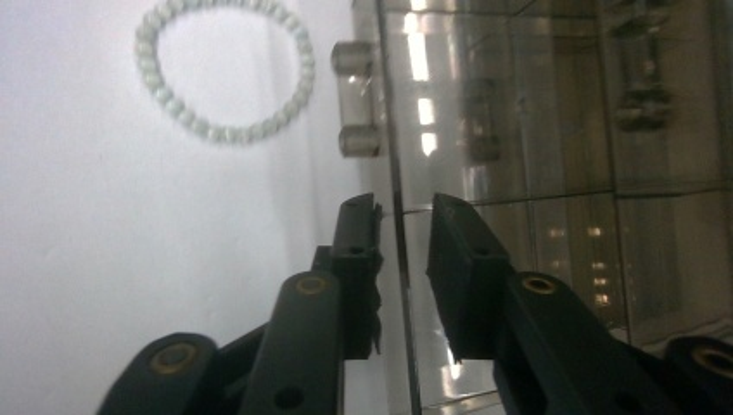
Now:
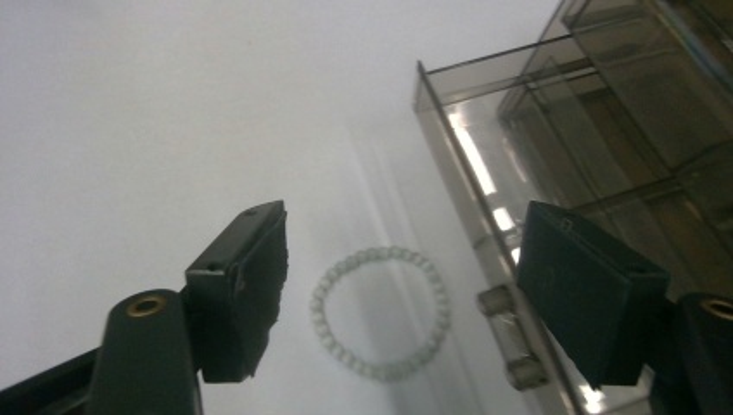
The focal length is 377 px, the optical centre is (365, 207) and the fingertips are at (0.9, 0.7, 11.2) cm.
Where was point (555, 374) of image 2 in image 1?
[388, 151]
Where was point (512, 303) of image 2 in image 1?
[370, 65]
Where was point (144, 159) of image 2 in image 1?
out of view
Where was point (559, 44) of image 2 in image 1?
out of view
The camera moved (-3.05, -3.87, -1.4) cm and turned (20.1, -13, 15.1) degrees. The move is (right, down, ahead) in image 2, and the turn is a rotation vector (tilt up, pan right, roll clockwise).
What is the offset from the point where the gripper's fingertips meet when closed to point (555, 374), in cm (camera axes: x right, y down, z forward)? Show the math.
Same point in image 1: (388, 151)
Lens distortion: small
Corrected for the turn = (388, 151) rotated by (-20.1, 13, -15.1) degrees = (479, 268)
Shift in y = 268 - 374 = -106 px
Pixels from centre = 268 - 207 = 61 px
Depth = (focal length * move down - pixels from centre * move ahead) / shift = (377 * (-3.87) - 61 * (-1.4)) / (-106) = (-1458.99 - (-85.4)) / (-106) = -1373.59 / (-106) = 13.0 cm
Right of the camera = (x - centre x) * depth / focal length = (555 - 365) * 13.0 / 377 = 6.6 cm
Down from the camera = (y - centre y) * depth / focal length = (374 - 207) * 13.0 / 377 = 5.8 cm
Offset = (right, down, depth) - fingertips = (6.6, 5.8, 13.0) - (0.9, 0.7, 11.2) = (5.7, 5.1, 1.8) cm
Between the fingers? no
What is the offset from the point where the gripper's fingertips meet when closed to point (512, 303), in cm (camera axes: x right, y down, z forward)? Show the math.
Same point in image 1: (370, 65)
Lens distortion: small
Corrected for the turn = (370, 65) rotated by (-20.1, 13, -15.1) degrees = (435, 194)
Shift in y = 194 - 303 = -109 px
Pixels from centre = 194 - 207 = -13 px
Depth = (focal length * move down - pixels from centre * move ahead) / shift = (377 * (-3.87) - (-13) * (-1.4)) / (-109) = (-1458.99 - 18.2) / (-109) = -1477.19 / (-109) = 13.6 cm
Right of the camera = (x - centre x) * depth / focal length = (512 - 365) * 13.6 / 377 = 5.3 cm
Down from the camera = (y - centre y) * depth / focal length = (303 - 207) * 13.6 / 377 = 3.5 cm
Offset = (right, down, depth) - fingertips = (5.3, 3.5, 13.6) - (0.9, 0.7, 11.2) = (4.4, 2.8, 2.4) cm
Between the fingers? no
